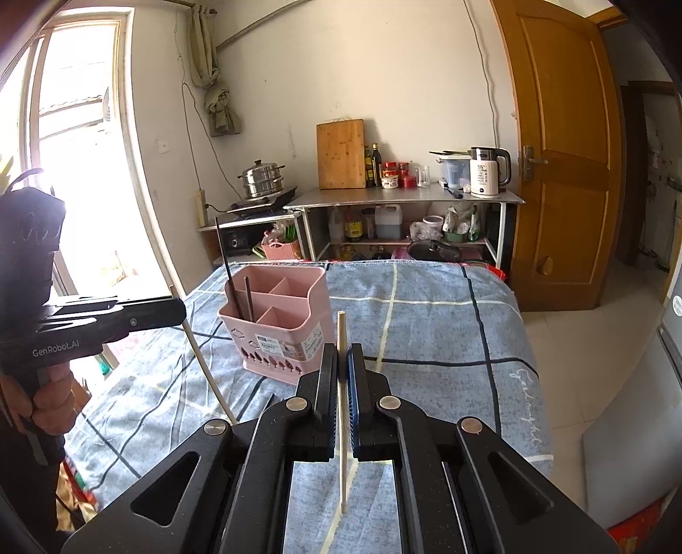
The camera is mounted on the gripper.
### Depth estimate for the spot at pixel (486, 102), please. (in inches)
42.9

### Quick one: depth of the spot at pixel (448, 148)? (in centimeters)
131.6

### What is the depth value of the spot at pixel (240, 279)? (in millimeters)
390

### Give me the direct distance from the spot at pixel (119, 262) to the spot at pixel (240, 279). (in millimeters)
4165

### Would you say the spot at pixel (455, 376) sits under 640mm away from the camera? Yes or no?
Yes.

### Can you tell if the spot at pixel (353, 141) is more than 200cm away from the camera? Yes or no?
No.

